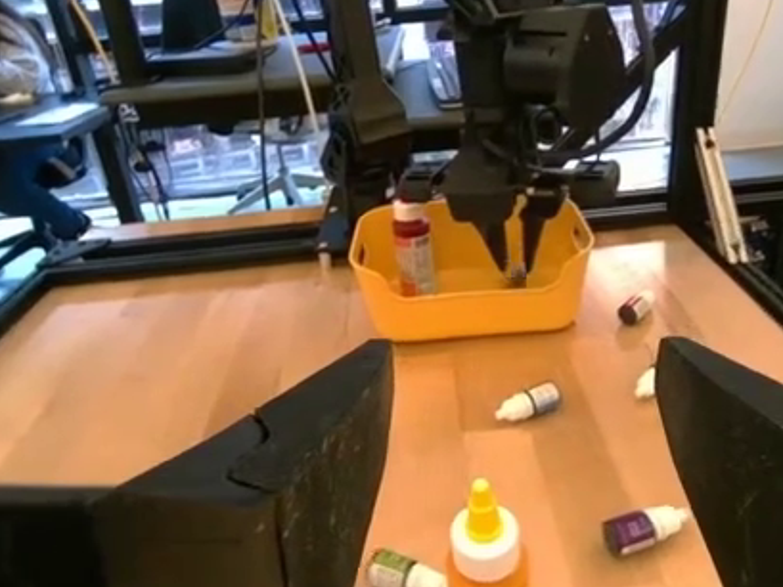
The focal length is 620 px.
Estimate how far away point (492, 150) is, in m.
0.472
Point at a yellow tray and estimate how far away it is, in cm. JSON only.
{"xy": [477, 308], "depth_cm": 50.7}
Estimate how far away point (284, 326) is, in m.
0.575
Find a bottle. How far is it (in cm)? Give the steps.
Position in the image: (485, 568)
Edges: (450, 538), (519, 538)
Size in pixels = 519 - 450 = 69 px
Real size ≈ 2.7 cm
Depth = focal length × real size / size in pixels = 620 × 2.7 / 69 = 24.3 cm
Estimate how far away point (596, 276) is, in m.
0.621
